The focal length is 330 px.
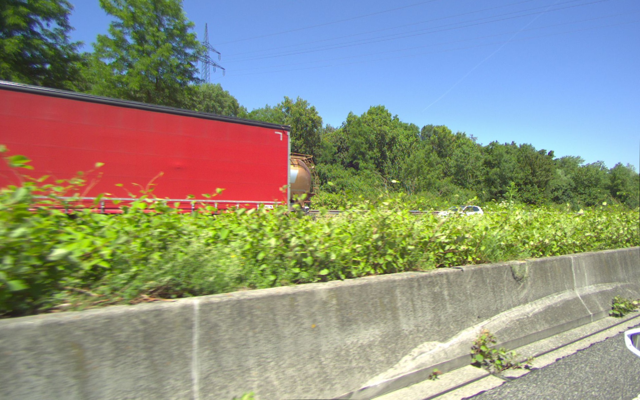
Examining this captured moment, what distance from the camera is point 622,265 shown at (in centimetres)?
562

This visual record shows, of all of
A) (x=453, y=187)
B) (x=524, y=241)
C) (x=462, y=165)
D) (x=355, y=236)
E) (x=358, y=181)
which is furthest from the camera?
(x=462, y=165)

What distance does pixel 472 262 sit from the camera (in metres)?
3.85

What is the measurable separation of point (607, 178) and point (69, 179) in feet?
297

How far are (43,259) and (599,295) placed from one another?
6.48 m

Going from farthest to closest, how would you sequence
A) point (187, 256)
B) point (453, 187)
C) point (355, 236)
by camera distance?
1. point (453, 187)
2. point (355, 236)
3. point (187, 256)

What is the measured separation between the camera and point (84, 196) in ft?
29.0

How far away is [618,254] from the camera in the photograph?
5.58 m

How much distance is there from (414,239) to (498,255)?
59.6 inches

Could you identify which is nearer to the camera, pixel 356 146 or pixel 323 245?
pixel 323 245

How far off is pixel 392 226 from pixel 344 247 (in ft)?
2.56

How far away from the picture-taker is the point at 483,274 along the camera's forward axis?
11.9 feet

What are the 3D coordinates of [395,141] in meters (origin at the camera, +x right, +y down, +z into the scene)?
(13.56, -10.90, 60.81)

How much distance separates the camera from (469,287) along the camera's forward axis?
3483mm

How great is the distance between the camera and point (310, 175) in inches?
489

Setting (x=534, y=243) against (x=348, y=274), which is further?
(x=534, y=243)

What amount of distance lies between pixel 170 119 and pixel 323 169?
5519 millimetres

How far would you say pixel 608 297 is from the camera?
483 cm

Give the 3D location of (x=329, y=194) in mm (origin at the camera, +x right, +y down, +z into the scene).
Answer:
(81, -82, 3683)

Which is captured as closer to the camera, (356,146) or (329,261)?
(329,261)

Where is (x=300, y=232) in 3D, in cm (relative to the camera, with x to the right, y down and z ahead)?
(-19, 25, 287)

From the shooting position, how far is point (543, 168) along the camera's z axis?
49.1 m

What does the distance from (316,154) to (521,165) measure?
50105mm
